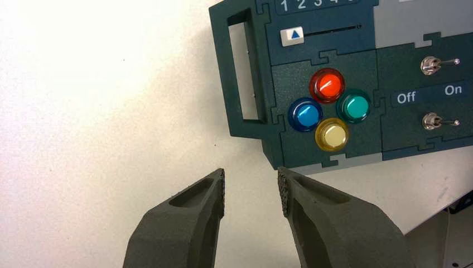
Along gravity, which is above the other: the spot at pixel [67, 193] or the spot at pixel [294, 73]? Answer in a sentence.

It's the spot at pixel [294, 73].

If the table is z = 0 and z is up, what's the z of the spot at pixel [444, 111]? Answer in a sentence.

Its height is 8.7 centimeters.

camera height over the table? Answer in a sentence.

It's 31.3 centimeters up.

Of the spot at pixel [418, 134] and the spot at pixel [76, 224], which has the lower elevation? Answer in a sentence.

The spot at pixel [76, 224] is lower.

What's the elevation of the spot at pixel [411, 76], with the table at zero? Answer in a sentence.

Its height is 8.7 centimeters.

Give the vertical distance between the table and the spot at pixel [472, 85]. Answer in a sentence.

Its height is 8.7 centimeters.

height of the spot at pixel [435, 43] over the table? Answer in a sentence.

It's 8.7 centimeters up.

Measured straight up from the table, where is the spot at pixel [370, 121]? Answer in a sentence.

Its height is 8.7 centimeters.

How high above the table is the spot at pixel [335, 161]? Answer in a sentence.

It's 8.7 centimeters up.

